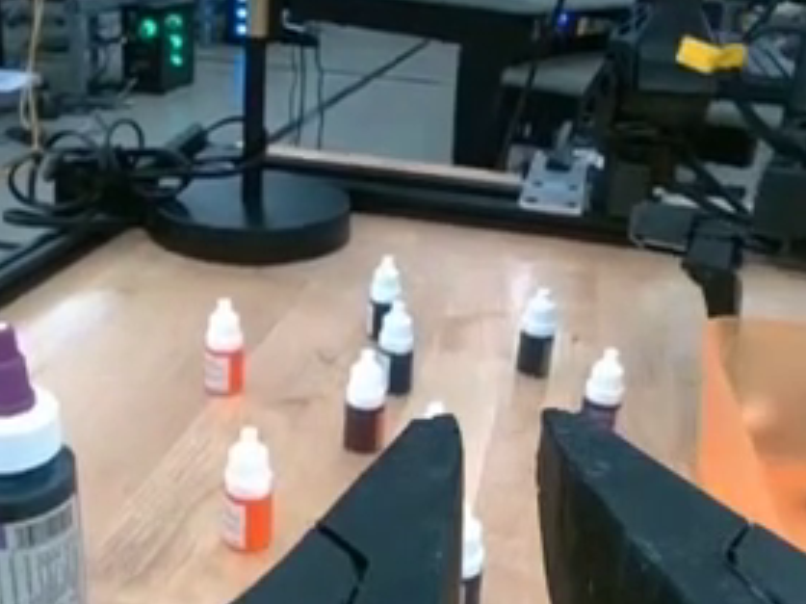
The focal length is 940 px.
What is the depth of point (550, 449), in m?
0.10
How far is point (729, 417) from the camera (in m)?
0.37
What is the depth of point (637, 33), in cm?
66.1
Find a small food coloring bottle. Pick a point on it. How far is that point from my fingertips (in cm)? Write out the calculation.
Where the fingertips would meet: pixel (491, 437), depth ~ 11.0 cm
Small food coloring bottle: pixel (252, 469), depth ~ 36.0 cm
Ahead = object depth - fingertip depth = 36.0 - 11.0 = 25.0 cm
Right of the fingertips ~ -6.8 cm
Down from the fingertips ~ 5.6 cm
Straight-line distance = sqrt(ahead**2 + right**2 + down**2) = sqrt(25.0**2 + (-6.8)**2 + 5.6**2) = 26.5 cm
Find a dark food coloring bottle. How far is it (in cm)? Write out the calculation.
Position in the image: (368, 388)
Edges: (365, 351), (365, 452)
Span in pixels = 452 - 351 = 101 px
True span ~ 4.8 cm
Depth = focal length * true span / span in pixels = 940 * 4.8 / 101 = 44.7 cm
